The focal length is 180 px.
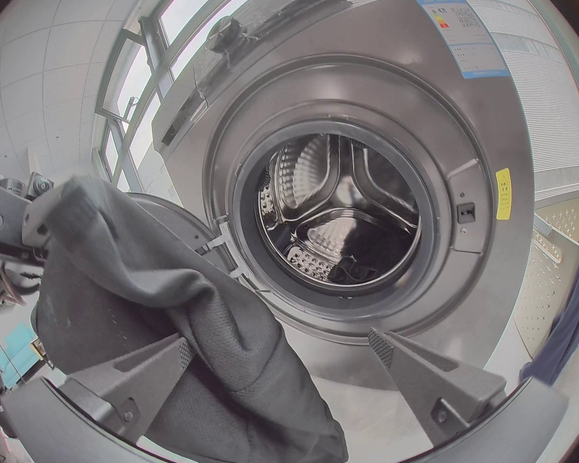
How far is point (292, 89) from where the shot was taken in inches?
7.14

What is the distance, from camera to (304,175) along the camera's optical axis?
534mm

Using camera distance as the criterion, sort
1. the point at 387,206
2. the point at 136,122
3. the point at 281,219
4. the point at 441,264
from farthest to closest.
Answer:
the point at 136,122, the point at 281,219, the point at 387,206, the point at 441,264

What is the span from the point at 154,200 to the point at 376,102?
1.205 feet

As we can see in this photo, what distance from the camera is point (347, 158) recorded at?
43.9 cm

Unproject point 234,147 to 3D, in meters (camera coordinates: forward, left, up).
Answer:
(0.254, 0.083, 0.131)

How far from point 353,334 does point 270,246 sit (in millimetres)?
251

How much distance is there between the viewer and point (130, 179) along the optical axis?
194.4 cm

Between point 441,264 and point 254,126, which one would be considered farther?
point 254,126

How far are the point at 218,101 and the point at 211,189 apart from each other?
15.6cm

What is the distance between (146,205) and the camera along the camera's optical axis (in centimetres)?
25.9

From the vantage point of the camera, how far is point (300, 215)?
595 millimetres

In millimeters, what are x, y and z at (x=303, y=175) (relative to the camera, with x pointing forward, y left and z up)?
(536, -43, 172)

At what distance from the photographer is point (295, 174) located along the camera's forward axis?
1.794ft

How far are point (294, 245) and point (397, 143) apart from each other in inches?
19.43

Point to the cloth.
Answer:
(178, 320)

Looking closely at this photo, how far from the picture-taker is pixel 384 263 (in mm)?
377

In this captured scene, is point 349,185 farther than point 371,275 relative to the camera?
Yes
